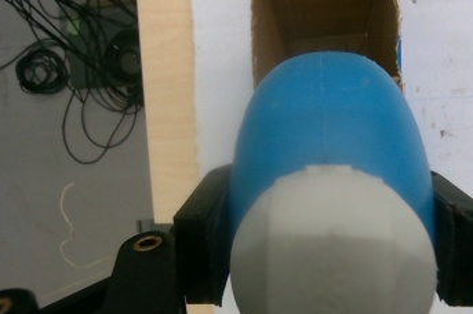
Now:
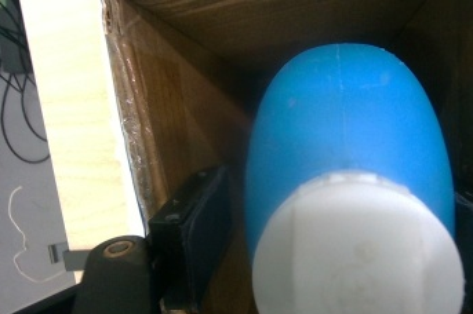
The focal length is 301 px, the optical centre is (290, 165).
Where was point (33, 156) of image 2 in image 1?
[86, 158]
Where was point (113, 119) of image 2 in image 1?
[194, 136]
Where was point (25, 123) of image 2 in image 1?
[82, 129]
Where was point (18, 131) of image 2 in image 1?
[76, 136]
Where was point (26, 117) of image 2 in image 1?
[84, 125]
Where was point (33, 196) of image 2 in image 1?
[82, 192]
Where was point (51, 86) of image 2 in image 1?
[156, 113]
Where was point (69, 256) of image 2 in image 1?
[154, 228]
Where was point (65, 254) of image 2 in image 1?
[151, 225]
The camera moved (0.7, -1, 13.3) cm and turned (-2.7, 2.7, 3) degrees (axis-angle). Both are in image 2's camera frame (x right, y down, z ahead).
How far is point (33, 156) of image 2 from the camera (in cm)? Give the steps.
Match in image 1: (86, 158)
Lens distortion: small
Corrected for the turn = (86, 158) rotated by (2.7, -2.7, -3) degrees = (64, 155)
Disparity in x = 64 - 33 = 31 px
Pixels from centre = 64 - 290 = -226 px
Depth = (focal length * move right - pixels from centre * move ahead) / disparity = (301 * 0.7 - (-226) * 13.3) / 31 = (210.7 - (-3005.8)) / 31 = 3216.5 / 31 = 103.8 cm
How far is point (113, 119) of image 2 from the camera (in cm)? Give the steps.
Match in image 1: (194, 136)
Lens distortion: small
Corrected for the turn = (194, 136) rotated by (2.7, -2.7, -3) degrees = (176, 127)
Disparity in x = 176 - 113 = 63 px
Pixels from centre = 176 - 290 = -114 px
Depth = (focal length * move right - pixels from centre * move ahead) / disparity = (301 * 0.7 - (-114) * 13.3) / 63 = (210.7 - (-1516.2)) / 63 = 1726.9 / 63 = 27.4 cm
